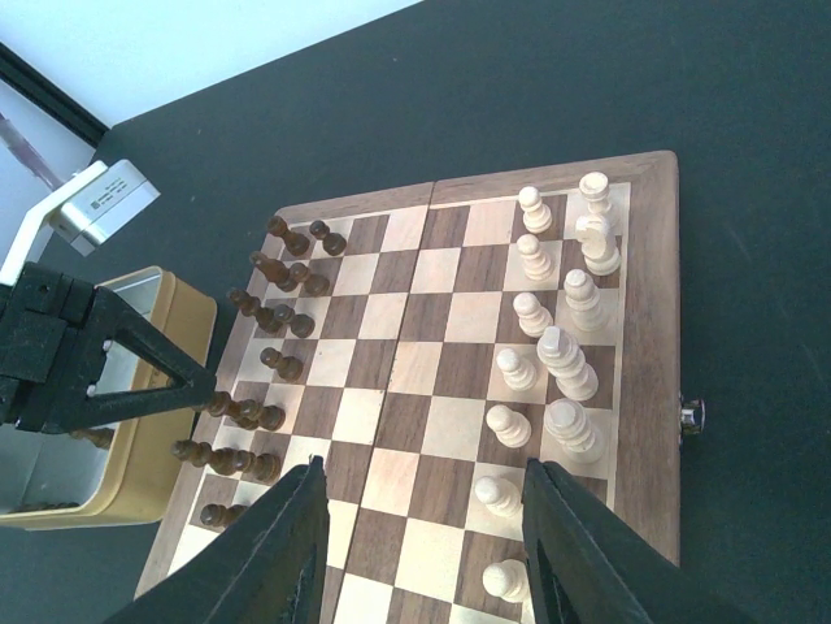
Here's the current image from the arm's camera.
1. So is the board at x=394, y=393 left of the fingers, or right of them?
left
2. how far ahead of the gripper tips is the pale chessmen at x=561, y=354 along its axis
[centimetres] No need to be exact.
10 cm
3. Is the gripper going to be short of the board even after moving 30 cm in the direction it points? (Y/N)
N
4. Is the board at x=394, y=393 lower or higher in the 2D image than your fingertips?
higher
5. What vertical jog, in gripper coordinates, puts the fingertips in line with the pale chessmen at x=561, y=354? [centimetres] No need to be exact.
down 3 cm
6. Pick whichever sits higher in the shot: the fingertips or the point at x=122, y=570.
the fingertips
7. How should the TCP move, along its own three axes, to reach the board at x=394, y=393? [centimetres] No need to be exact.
left 1 cm; down 9 cm; forward 16 cm
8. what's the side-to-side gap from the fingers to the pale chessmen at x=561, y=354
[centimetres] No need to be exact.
right 5 cm
